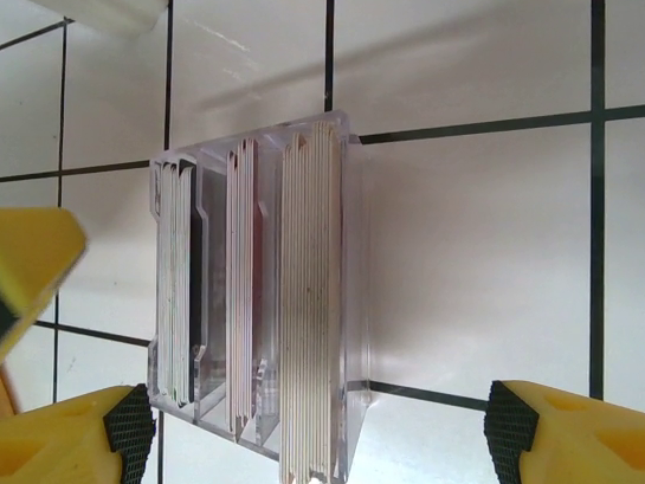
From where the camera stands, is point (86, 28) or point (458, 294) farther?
point (86, 28)

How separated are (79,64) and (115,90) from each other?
43 millimetres

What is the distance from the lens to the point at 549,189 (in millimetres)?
160

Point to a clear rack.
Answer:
(355,302)

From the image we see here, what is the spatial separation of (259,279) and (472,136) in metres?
0.094

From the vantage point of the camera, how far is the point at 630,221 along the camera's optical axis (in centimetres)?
14.9

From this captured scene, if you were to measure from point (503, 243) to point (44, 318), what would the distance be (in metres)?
0.290

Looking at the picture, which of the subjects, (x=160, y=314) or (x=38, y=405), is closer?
(x=160, y=314)

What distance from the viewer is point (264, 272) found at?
0.482 feet

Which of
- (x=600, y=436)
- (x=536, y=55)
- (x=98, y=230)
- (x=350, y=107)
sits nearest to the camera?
(x=600, y=436)

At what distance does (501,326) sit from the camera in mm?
167

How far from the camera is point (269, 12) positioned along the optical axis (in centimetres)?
21.7

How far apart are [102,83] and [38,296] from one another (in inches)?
7.50

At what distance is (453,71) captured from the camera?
176 mm

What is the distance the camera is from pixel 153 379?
0.570 ft

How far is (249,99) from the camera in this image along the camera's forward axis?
0.731 ft

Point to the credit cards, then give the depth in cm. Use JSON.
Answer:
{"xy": [239, 302], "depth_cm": 14.9}

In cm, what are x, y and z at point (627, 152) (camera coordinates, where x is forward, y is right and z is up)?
(14.9, 9.6, 2.8)

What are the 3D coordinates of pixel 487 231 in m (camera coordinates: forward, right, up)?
(0.169, 0.059, 0.004)
